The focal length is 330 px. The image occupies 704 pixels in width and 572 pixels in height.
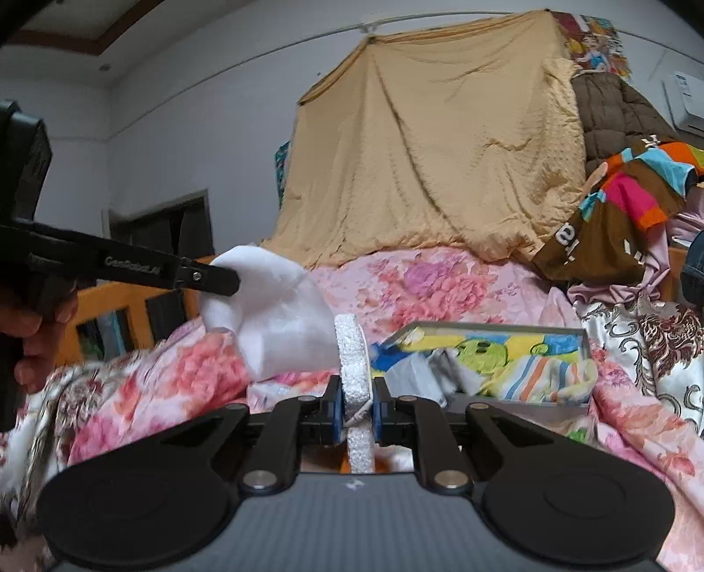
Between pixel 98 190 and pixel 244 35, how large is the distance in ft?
5.356

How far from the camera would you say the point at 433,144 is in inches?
42.59

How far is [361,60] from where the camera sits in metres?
1.195

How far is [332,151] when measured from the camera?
4.217 ft

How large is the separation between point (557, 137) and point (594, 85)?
0.892 feet

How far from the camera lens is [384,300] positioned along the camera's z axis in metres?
0.826

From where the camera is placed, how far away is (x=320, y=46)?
125.0 centimetres

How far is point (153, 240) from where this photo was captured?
1964mm

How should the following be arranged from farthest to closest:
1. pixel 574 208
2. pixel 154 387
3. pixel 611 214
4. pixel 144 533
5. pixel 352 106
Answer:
pixel 352 106 → pixel 574 208 → pixel 611 214 → pixel 154 387 → pixel 144 533

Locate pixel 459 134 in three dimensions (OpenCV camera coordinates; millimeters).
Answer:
(389, -645, 1066)

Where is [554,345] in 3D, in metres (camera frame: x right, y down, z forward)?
(0.351, 0.069, 0.499)

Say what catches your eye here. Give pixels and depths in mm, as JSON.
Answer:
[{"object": "open box", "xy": [572, 398], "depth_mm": 288}, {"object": "white cloth", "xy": [273, 326], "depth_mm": 231}]

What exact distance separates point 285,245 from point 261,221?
563 millimetres

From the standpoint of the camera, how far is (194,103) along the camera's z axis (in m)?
1.539

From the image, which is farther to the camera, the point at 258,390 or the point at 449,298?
the point at 449,298

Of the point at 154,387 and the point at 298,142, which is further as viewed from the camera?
the point at 298,142

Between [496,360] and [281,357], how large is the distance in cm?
40.9

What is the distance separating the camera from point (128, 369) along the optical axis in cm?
44.4
